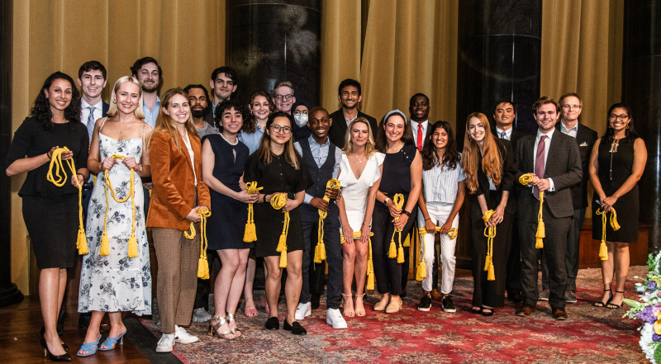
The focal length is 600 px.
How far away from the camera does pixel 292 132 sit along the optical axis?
166 inches

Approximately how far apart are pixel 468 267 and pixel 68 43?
4958mm

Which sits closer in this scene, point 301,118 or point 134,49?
point 301,118

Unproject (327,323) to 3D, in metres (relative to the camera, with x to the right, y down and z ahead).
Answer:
(-0.02, 1.04, 4.41)

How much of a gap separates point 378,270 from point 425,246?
44 cm

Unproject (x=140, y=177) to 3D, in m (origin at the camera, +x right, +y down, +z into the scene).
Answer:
(-1.18, -0.03, 3.72)

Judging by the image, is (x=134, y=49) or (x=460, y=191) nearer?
(x=460, y=191)

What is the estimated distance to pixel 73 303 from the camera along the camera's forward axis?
4238 mm

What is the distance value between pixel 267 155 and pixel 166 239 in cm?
93

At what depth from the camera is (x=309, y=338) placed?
404 centimetres

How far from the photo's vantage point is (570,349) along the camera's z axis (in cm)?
392

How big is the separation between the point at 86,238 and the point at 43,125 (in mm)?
728

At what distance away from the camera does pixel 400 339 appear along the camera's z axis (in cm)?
405

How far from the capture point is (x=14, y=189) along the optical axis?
5.38 meters

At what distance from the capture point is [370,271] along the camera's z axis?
470 cm

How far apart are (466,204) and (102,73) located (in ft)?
14.1

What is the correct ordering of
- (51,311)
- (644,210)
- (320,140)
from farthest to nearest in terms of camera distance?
(644,210) > (320,140) > (51,311)

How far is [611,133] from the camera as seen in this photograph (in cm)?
523

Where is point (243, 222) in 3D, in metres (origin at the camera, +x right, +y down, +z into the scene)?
(-0.59, 0.27, 4.05)

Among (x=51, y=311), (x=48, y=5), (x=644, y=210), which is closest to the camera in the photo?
(x=51, y=311)

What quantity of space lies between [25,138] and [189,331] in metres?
1.68

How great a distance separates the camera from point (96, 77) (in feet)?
14.3

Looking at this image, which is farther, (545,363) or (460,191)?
(460,191)
